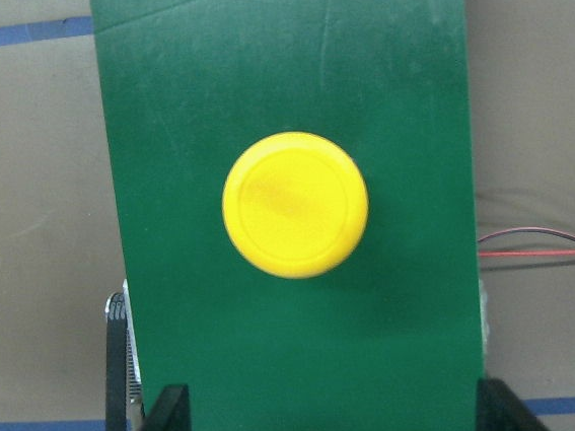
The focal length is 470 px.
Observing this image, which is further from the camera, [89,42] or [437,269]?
[89,42]

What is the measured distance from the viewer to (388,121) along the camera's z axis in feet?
0.606

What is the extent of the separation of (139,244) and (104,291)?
10.1 cm

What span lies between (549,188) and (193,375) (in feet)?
0.679

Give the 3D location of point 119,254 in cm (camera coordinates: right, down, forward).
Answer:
(-10.0, 2.3, 28.1)

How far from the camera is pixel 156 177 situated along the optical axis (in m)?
0.198

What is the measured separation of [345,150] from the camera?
18.8cm

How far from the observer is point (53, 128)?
0.911 feet

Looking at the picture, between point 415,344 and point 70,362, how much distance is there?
21.5 cm

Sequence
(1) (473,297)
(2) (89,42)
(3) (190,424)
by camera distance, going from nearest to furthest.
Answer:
(3) (190,424)
(1) (473,297)
(2) (89,42)

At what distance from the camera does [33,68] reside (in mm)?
275

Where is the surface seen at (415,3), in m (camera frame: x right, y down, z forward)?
(0.049, -0.081, 0.179)

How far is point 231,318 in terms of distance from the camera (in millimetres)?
201

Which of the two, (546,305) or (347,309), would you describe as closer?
(347,309)

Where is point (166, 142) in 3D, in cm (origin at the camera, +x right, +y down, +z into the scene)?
(-5.0, -3.0, 19.6)

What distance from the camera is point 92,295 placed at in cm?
28.6

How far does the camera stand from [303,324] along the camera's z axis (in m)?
0.198

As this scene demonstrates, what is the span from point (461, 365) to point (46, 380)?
0.249m

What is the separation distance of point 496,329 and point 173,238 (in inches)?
7.29

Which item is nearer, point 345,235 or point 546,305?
point 345,235

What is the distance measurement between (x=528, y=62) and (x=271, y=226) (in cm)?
18.3

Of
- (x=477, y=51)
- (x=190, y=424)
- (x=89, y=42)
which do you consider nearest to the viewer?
(x=190, y=424)

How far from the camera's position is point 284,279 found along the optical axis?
19.7 cm
